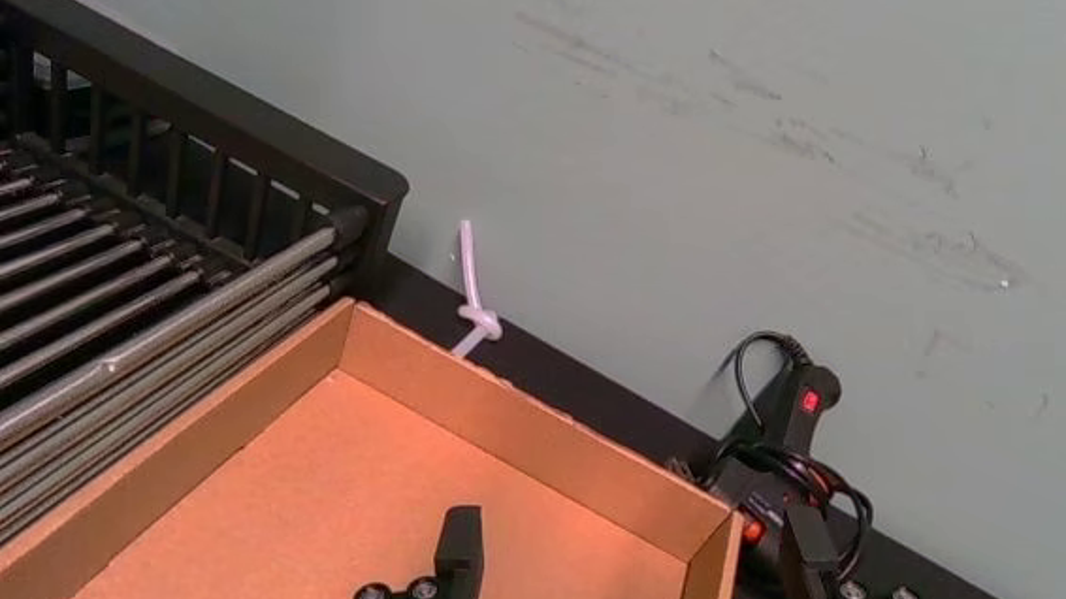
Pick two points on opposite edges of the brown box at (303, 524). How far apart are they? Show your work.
Real size ≈ 24.5 cm
Edge pixels: (36, 524), (737, 524)
Size in pixels = 737 − 36 = 701 px
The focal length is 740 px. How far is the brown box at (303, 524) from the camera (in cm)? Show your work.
Depth = focal length × real size / size in pixels = 740 × 24.5 / 701 = 25.9 cm
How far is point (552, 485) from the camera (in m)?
0.342
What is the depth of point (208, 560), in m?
0.252
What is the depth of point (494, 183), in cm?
41.4
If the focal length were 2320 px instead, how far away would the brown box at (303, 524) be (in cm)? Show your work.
Depth = focal length × real size / size in pixels = 2320 × 24.5 / 701 = 81.1 cm
